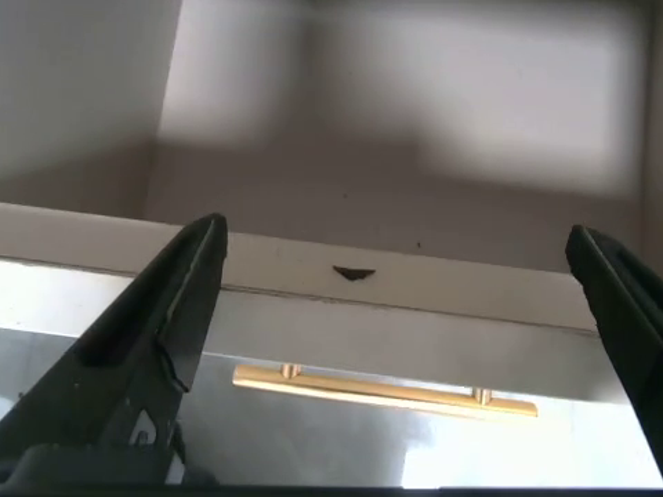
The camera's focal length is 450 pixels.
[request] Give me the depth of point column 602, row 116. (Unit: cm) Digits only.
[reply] 27.0
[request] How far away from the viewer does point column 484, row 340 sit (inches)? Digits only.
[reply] 4.8
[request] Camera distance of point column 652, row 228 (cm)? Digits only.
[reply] 25.8
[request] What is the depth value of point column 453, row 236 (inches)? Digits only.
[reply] 10.6
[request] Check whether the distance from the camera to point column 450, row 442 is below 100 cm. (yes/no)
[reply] yes
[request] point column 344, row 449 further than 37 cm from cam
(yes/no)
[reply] yes
